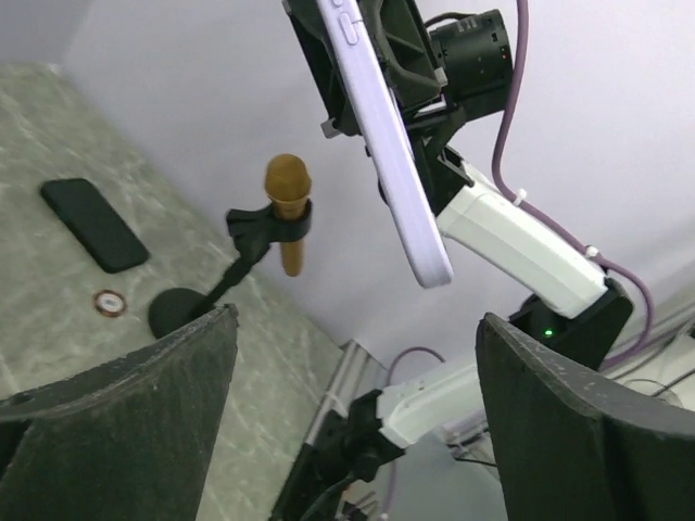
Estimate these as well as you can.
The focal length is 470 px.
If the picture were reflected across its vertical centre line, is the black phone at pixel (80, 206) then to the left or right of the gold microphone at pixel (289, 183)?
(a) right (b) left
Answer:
(a) right
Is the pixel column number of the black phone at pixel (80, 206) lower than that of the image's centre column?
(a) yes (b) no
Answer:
(a) yes
